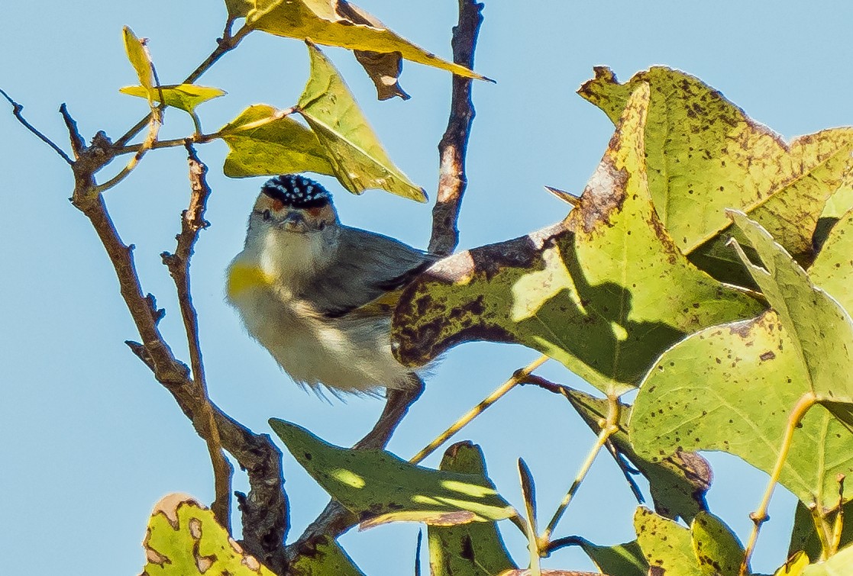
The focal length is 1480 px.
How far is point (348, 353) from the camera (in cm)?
32.3
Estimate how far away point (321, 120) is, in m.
0.175
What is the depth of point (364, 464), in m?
0.164
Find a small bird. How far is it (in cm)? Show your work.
Position in the image: (321, 290)
Edges: (263, 186), (379, 390)
Size in pixels = sqrt((379 - 263)^2 + (390 - 186)^2) = 235 px
True size ≈ 5.3 cm
Depth = focal length * true size / size in pixels = 1480 * 5.3 / 235 = 33.4 cm
